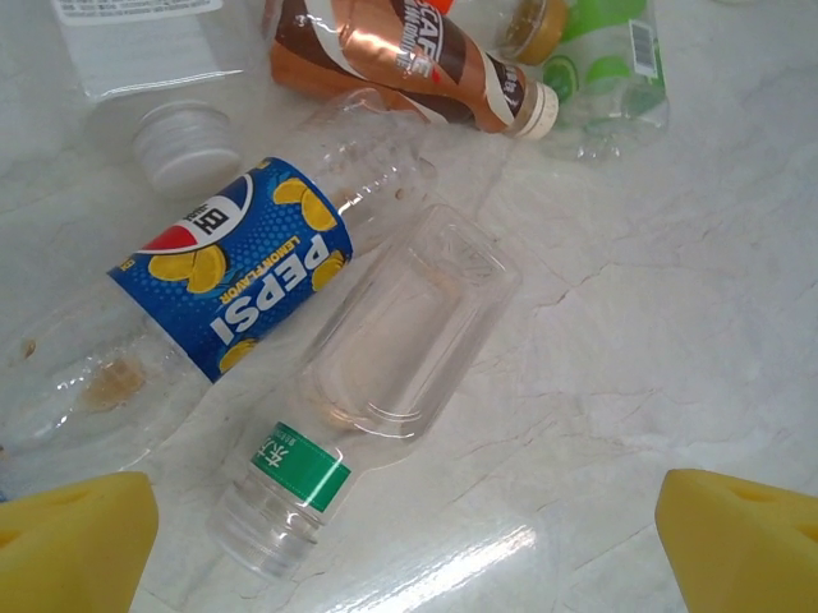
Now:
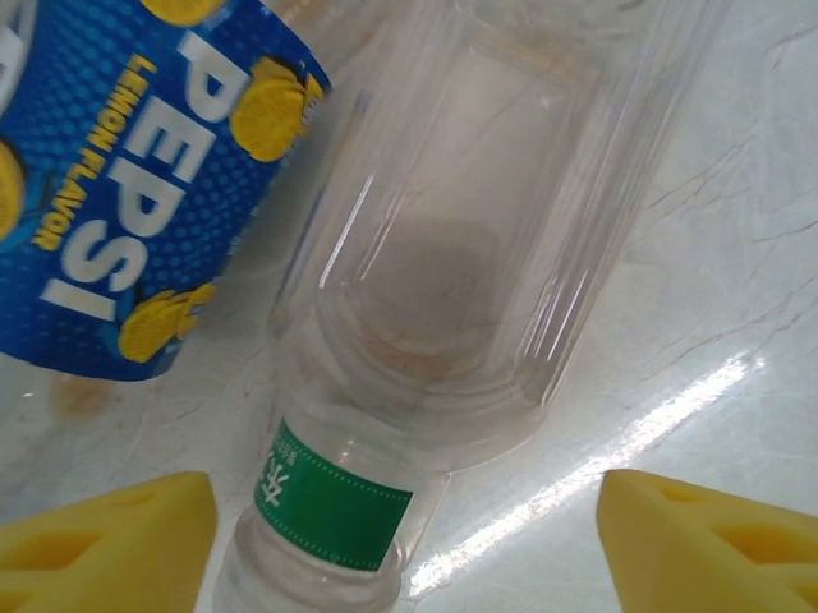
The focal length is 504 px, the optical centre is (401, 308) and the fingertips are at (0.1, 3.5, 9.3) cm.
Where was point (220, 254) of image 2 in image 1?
[272, 329]
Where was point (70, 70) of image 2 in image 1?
[264, 232]
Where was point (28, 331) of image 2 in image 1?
[195, 339]
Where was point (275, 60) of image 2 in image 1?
[340, 252]
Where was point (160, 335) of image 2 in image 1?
[235, 361]
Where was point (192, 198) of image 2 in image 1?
[285, 298]
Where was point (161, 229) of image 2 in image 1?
[268, 308]
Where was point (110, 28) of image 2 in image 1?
[287, 222]
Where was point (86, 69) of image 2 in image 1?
[271, 234]
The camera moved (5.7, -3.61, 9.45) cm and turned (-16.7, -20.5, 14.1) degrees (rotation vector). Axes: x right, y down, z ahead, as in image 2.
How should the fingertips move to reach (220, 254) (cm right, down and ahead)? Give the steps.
Same point in image 1: (272, 329)
Lens distortion: small
Without the rotation = (272, 329) rotated by (16.7, 20.5, -14.1) degrees = (444, 190)
Shift in x = 444 - 220 = 224 px
Pixels from centre = 444 - 401 = 43 px
Depth = (focal length * move right - pixels from centre * move ahead) / shift = (504 * 5.7 - 43 * 9.45) / 224 = (2872.8 - 406.35) / 224 = 2466.45 / 224 = 11.0 cm
Right of the camera = (x - centre x) * depth / focal length = (220 - 401) * 11.0 / 504 = -4.0 cm
Down from the camera = (y - centre y) * depth / focal length = (254 - 308) * 11.0 / 504 = -1.2 cm
Offset = (right, down, depth) - fingertips = (-4.0, -1.2, 11.0) - (0.1, 3.5, 9.3) = (-4.1, -4.7, 1.7) cm
If I closed now, would that point be between the fingertips? no
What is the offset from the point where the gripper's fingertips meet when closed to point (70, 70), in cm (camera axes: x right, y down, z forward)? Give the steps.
Same point in image 1: (264, 232)
Lens distortion: small
Without the rotation = (264, 232) rotated by (16.7, 20.5, -14.1) degrees = (410, 93)
Shift in x = 410 - 70 = 340 px
Pixels from centre = 410 - 401 = 9 px
Depth = (focal length * move right - pixels from centre * move ahead) / shift = (504 * 5.7 - 9 * 9.45) / 340 = (2872.8 - 85.05) / 340 = 2787.75 / 340 = 8.2 cm
Right of the camera = (x - centre x) * depth / focal length = (70 - 401) * 8.2 / 504 = -5.4 cm
Down from the camera = (y - centre y) * depth / focal length = (70 - 308) * 8.2 / 504 = -3.9 cm
Offset = (right, down, depth) - fingertips = (-5.4, -3.9, 8.2) - (0.1, 3.5, 9.3) = (-5.5, -7.4, -1.1) cm
If I closed now, would that point be between the fingertips? no
